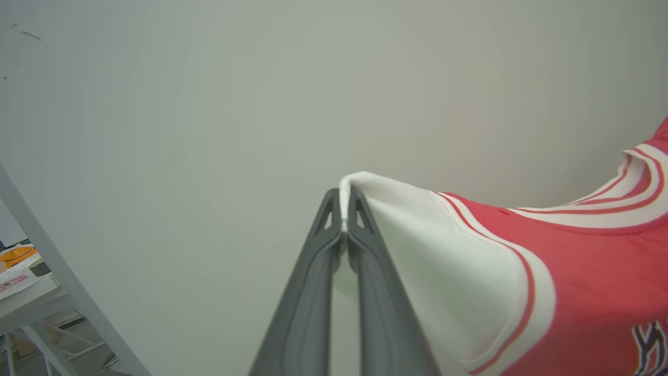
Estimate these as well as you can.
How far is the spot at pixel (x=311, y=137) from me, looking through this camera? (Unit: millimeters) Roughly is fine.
340 millimetres.
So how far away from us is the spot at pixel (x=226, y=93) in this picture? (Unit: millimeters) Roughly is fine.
321 millimetres.
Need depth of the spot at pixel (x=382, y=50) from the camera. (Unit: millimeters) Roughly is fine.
335 millimetres.
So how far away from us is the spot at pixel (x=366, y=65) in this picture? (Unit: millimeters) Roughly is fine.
333 millimetres.
